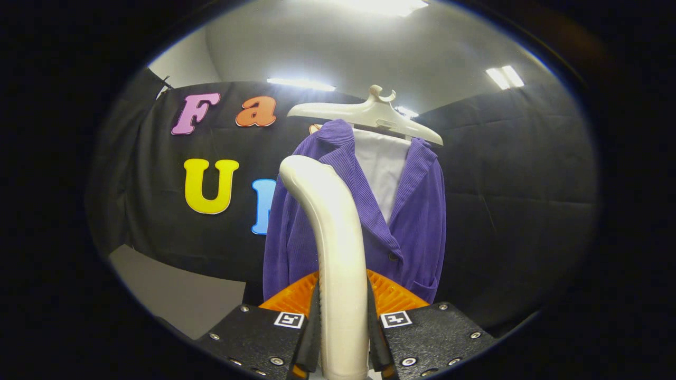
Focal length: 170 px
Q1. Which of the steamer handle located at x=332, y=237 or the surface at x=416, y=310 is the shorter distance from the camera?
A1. surface at x=416, y=310

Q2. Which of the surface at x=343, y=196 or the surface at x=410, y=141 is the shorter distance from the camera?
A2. surface at x=343, y=196

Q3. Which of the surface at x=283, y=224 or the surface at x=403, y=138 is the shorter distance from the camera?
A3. surface at x=283, y=224

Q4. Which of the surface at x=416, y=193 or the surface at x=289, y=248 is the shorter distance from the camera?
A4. surface at x=289, y=248

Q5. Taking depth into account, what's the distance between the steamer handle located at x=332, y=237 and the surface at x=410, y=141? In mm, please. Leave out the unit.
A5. 345

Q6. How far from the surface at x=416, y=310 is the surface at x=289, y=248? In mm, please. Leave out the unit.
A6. 243

